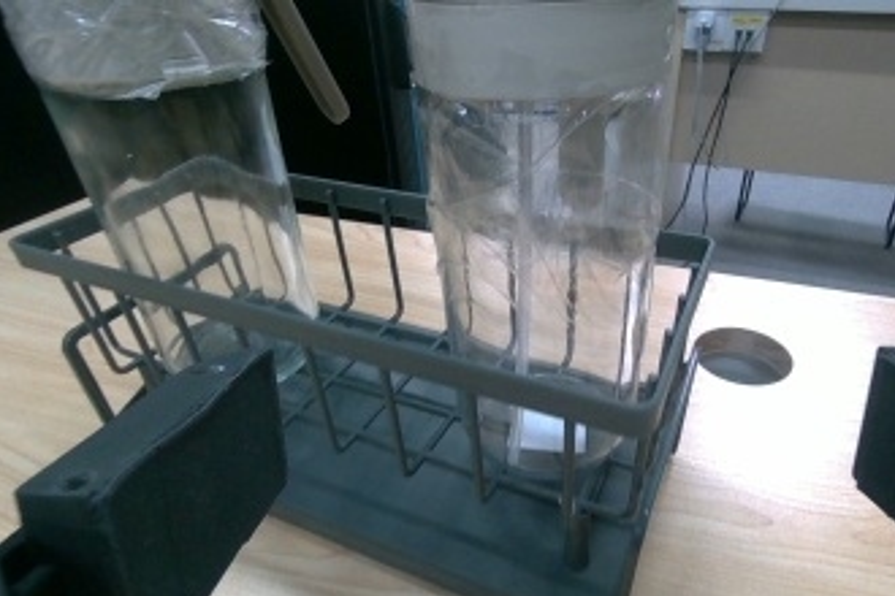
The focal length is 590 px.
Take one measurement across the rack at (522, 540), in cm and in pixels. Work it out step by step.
Physical span ≈ 13.3 cm
Edge pixels: (319, 531), (371, 188)
Span in the image = √((371 - 319)² + (531 - 188)²) = 347 px
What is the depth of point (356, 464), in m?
0.222
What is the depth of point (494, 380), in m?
0.139
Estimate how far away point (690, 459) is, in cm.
24.9
